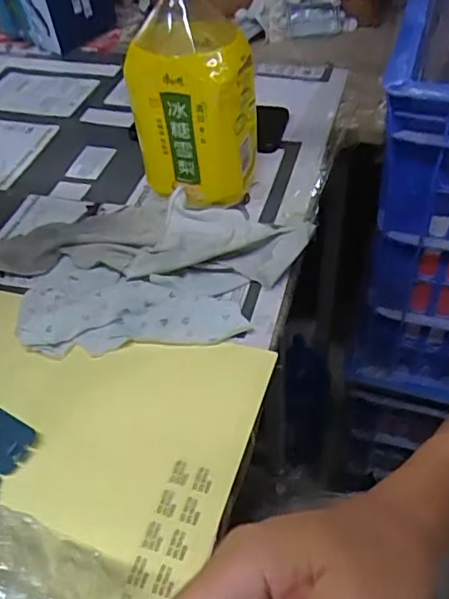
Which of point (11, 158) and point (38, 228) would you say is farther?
point (11, 158)

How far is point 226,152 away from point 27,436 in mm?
274

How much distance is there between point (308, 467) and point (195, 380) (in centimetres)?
81.0

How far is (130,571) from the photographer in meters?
0.32

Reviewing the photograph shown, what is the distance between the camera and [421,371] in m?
0.75

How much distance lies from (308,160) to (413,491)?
0.38m

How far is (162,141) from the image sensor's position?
0.48 m

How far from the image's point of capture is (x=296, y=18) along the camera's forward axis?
748 millimetres

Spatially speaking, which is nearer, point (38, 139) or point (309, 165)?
point (309, 165)

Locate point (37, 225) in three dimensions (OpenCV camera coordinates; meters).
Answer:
(-0.175, -0.070, 0.535)

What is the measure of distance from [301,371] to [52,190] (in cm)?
60.2

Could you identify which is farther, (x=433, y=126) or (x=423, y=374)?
(x=423, y=374)

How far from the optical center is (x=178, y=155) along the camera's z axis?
485 mm

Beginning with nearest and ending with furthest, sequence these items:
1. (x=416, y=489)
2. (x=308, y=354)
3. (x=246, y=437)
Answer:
(x=416, y=489)
(x=246, y=437)
(x=308, y=354)

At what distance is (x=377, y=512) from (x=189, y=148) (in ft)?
1.07

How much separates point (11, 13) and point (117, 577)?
0.75m

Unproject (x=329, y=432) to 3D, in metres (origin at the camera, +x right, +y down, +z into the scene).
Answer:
(0.204, 0.257, 1.114)

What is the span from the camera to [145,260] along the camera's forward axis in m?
0.46

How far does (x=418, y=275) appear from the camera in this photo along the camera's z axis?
0.63 metres

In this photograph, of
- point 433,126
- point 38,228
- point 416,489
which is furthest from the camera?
point 38,228

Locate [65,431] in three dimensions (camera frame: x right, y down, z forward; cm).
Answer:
(-10.6, 8.8, 38.4)

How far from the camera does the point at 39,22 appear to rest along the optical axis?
75.9 cm

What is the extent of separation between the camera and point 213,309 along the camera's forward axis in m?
0.44
